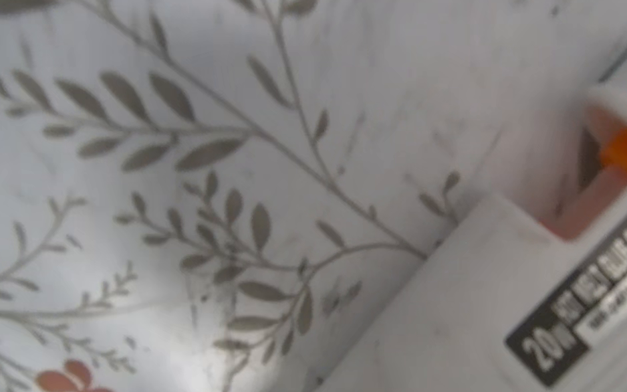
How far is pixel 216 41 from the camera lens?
0.082 m

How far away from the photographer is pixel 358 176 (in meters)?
0.081

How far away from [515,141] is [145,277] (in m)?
0.071

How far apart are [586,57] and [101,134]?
3.20 inches

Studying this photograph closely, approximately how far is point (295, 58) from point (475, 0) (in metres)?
0.030

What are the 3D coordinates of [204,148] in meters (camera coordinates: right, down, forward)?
(-0.017, -0.007, 0.085)

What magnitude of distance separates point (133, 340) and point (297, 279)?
34 mm

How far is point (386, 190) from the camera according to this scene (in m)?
0.080

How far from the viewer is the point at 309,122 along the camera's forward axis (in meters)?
0.081

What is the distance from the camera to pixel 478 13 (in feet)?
0.239

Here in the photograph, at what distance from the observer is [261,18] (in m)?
0.080

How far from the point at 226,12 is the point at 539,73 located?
51 millimetres

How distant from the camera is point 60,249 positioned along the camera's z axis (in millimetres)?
93

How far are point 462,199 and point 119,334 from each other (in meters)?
0.069

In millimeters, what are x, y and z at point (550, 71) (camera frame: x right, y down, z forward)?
(39, -20, 72)

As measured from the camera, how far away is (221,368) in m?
0.092

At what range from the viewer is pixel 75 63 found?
0.087 meters

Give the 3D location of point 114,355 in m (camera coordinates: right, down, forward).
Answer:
(-0.037, 0.029, 0.095)
